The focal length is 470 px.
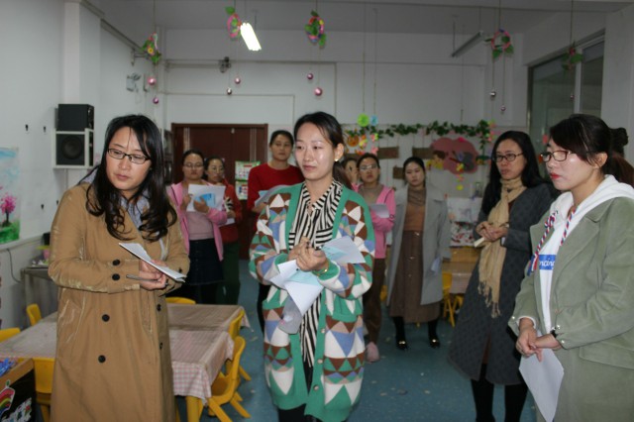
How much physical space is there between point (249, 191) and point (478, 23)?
5415mm

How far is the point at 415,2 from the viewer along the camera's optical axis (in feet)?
16.1

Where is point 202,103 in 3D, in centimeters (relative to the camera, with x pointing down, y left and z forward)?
(-185, 197, 807)

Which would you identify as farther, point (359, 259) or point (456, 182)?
point (456, 182)

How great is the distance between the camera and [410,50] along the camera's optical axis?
8.00 metres

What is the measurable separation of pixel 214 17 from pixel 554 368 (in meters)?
7.05

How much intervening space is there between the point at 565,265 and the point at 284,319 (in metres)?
0.95

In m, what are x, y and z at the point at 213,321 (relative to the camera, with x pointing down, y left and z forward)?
(0.64, 0.60, 2.72)

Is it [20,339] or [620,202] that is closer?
[620,202]

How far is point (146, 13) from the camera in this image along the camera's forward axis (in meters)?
6.98

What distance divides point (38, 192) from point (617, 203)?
15.3 feet

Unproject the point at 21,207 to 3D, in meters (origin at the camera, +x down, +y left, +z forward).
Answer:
(-0.03, 2.63, 4.16)

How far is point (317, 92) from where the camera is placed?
20.6 feet

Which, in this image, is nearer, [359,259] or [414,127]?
[359,259]

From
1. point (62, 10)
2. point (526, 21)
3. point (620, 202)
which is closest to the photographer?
point (620, 202)

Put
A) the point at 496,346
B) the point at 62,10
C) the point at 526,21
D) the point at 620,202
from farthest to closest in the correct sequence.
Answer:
the point at 526,21 → the point at 62,10 → the point at 496,346 → the point at 620,202

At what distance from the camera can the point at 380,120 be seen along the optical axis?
8.01m

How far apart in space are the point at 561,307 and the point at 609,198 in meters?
0.39

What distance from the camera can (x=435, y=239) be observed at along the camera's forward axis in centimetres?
418

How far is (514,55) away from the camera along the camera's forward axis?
307 inches

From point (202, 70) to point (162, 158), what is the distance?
6.85 meters

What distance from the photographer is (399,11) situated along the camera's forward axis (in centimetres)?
685

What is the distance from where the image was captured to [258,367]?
147 inches
